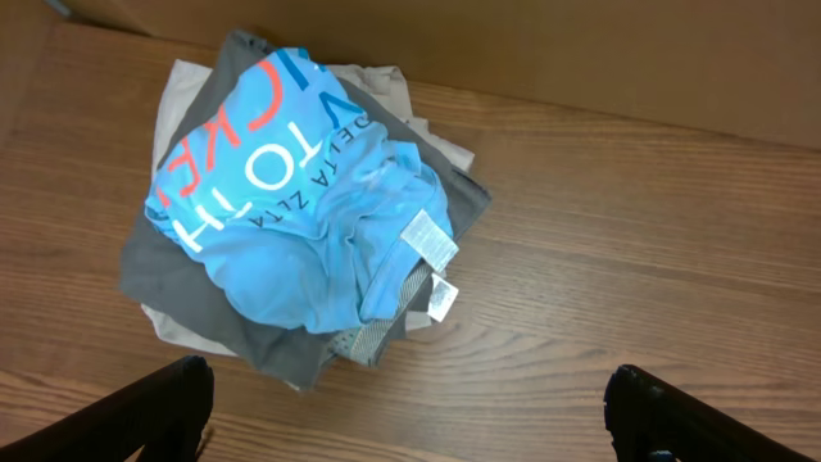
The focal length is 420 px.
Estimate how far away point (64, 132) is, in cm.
45.1
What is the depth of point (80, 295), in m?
0.413
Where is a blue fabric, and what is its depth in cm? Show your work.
Position in the image: (289, 193)
Edges: (205, 125), (399, 290)
Size in pixels = sqrt((399 - 205)^2 + (290 - 125)^2) = 255 px
Actual size: about 19.8 cm
Distance = focal length * actual size / size in pixels = 420 * 19.8 / 255 = 32.6 cm
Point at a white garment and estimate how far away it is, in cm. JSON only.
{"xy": [380, 81], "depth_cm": 44.7}
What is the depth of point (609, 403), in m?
0.095
